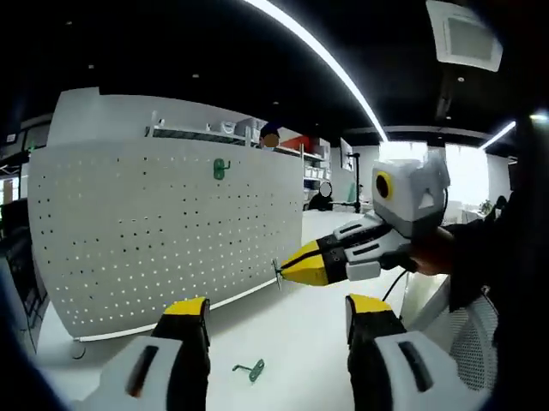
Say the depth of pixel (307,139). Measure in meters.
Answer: around 4.525 meters
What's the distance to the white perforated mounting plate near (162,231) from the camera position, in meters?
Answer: around 0.282 meters
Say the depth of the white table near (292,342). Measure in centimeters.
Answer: around 27.4 centimeters
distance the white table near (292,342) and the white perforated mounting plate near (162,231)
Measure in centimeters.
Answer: around 31.4 centimeters
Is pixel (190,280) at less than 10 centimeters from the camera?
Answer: nope
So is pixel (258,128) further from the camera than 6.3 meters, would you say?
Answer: nope
